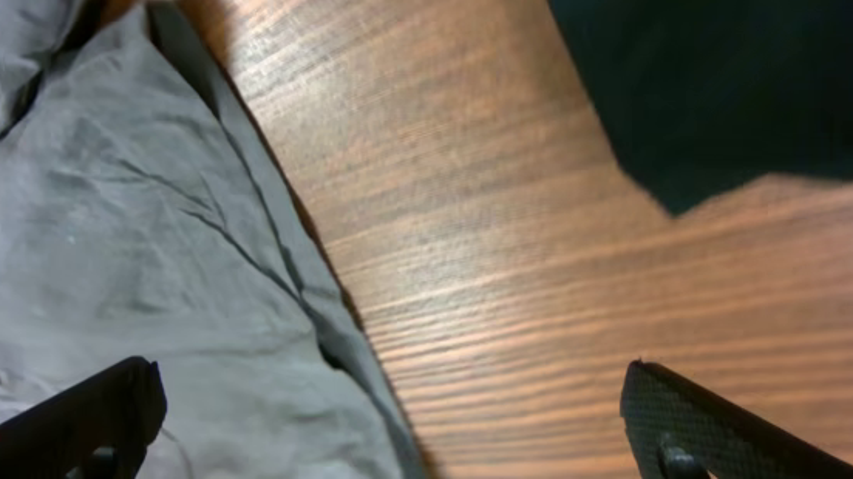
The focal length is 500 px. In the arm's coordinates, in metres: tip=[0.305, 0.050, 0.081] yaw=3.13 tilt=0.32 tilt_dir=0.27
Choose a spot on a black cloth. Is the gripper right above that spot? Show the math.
Black cloth: at (652, 10)
Going straight down, the gripper lands at: (477, 172)
Error right in the picture ≈ 0.041 m
Error up in the picture ≈ 0.057 m
Picture right, in the arm's axes = (cos(yaw), sin(yaw)) = (cos(3.13), sin(3.13)) = (-1.000, 0.012)
Picture up, in the arm's axes = (-sin(yaw), cos(yaw)) = (-0.012, -1.000)
Move = error right × picture right + error up × picture up = 0.041 × (-1.000, 0.012) + 0.057 × (-0.012, -1.000) = (-0.042, -0.057) m
Target = tip + move = (0.305, 0.050) + (-0.042, -0.057) = (0.263, -0.007) m
Distance to move = √((-0.042)² + (-0.057)²) = 0.071 m
Lined up (within 0.02 m)? 0.071 ≥ 0.02, so no
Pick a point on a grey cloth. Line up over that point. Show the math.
Grey cloth: at (107, 241)
Going straight down, the gripper lands at: (477, 172)
Error right in the picture ≈ -0.189 m
Error up in the picture ≈ -0.071 m
Picture right, in the arm's axes = (cos(yaw), sin(yaw)) = (cos(3.13), sin(3.13)) = (-1.000, 0.012)
Picture up, in the arm's axes = (-sin(yaw), cos(yaw)) = (-0.012, -1.000)
Move = error right × picture right + error up × picture up = -0.189 × (-1.000, 0.012) + (-0.071) × (-0.012, -1.000) = (0.190, 0.069) m
Target = tip + move = (0.305, 0.050) + (0.190, 0.069) = (0.495, 0.119) m
Distance to move = √(0.190² + 0.069²) = 0.202 m
Lined up to begin with (within 0.02 m)? 0.202 ≥ 0.02, so no
